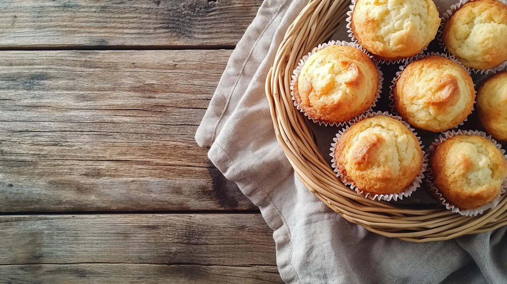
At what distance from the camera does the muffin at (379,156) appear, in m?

0.294 metres

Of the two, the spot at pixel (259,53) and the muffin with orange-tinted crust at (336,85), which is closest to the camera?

The muffin with orange-tinted crust at (336,85)

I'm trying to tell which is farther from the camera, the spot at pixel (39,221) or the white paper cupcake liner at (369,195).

The spot at pixel (39,221)

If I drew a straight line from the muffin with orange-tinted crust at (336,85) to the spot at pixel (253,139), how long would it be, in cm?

9.8 centimetres

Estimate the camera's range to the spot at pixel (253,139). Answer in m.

0.373 metres

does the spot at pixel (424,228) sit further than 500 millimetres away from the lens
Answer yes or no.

No

